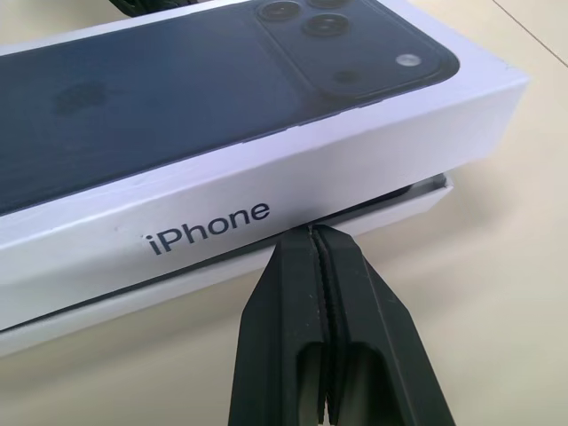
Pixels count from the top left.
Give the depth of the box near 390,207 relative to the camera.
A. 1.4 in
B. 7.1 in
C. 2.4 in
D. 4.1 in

D.

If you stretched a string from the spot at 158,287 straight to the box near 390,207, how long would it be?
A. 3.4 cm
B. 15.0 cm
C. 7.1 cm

C.

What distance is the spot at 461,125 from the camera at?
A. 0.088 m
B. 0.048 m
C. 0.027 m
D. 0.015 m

A.

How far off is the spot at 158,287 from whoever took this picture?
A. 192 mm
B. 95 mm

B.

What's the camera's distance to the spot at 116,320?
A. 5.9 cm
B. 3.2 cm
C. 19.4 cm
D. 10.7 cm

D.

